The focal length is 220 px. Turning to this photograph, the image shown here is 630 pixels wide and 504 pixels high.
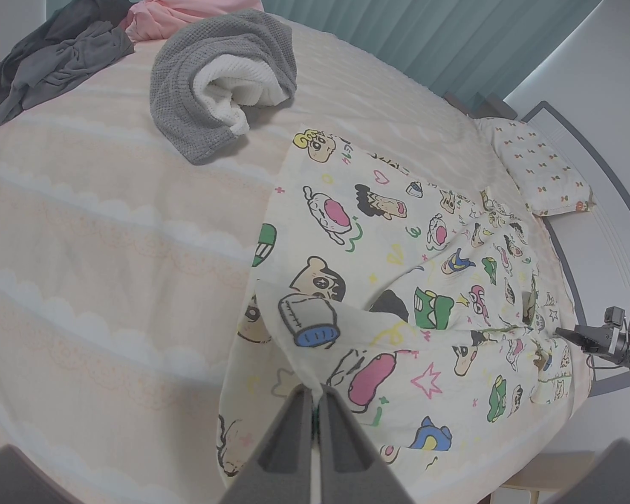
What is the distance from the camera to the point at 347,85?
15.75 inches

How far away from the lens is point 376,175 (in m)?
0.244

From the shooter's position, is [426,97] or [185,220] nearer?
[185,220]

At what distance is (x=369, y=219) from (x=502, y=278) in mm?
262

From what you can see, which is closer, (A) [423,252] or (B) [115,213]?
(B) [115,213]

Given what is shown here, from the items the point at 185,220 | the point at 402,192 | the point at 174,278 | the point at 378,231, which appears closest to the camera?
the point at 174,278

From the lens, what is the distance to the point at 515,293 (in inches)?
10.90

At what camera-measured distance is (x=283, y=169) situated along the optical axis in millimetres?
192

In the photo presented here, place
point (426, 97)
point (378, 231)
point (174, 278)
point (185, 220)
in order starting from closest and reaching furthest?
point (174, 278) → point (185, 220) → point (378, 231) → point (426, 97)

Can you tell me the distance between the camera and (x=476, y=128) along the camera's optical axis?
2.974 feet

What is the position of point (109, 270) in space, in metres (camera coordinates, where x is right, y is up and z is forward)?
(-0.123, -0.008, 0.102)

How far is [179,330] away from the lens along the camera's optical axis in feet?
0.344

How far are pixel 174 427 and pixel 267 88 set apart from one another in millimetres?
264

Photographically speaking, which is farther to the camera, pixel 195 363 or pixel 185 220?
pixel 185 220

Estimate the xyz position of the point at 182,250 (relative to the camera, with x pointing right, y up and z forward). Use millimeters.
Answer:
(-84, 2, 128)

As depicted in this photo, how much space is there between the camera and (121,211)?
122 millimetres

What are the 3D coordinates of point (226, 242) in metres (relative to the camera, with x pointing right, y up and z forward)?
(-0.059, 0.007, 0.142)

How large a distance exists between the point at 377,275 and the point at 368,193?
0.304 ft

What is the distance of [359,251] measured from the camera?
0.176 m

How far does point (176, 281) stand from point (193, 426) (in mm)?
81

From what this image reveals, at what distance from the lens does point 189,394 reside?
9.1 centimetres

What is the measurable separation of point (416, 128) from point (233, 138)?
398 millimetres

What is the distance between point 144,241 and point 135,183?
0.180 ft
